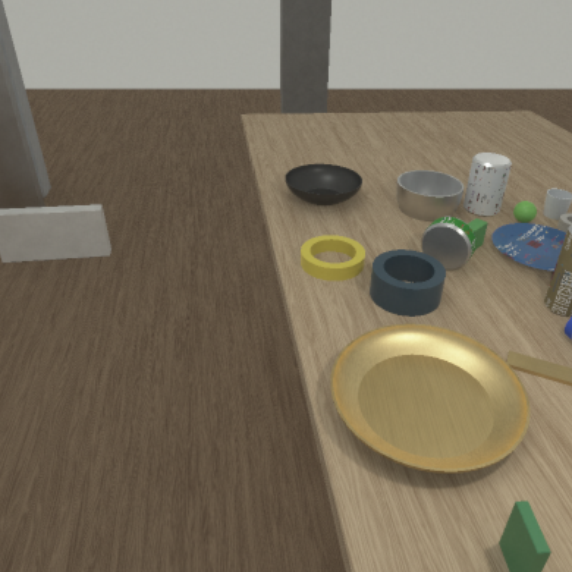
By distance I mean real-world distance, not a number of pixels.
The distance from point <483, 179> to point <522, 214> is 10.3 centimeters.
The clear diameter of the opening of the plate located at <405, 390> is 21.9 centimeters.
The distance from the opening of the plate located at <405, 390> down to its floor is 2.4 centimeters.
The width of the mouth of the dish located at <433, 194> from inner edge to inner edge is 12.3 centimeters.
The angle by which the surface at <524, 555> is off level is 90°.
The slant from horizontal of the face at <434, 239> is 90°.
